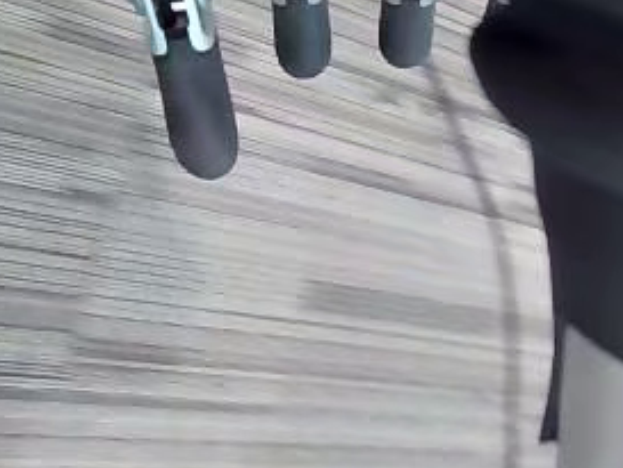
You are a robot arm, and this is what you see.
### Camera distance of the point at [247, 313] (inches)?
23.6 inches from the camera.

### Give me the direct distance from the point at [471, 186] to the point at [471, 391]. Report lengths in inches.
My estimate is 8.0 inches.

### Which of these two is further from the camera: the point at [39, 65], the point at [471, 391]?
I think the point at [471, 391].

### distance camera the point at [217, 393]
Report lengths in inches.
It's roughly 23.5 inches from the lens.

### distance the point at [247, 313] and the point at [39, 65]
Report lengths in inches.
I get 9.9 inches.

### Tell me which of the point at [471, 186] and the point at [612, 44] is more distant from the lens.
The point at [471, 186] is further away.

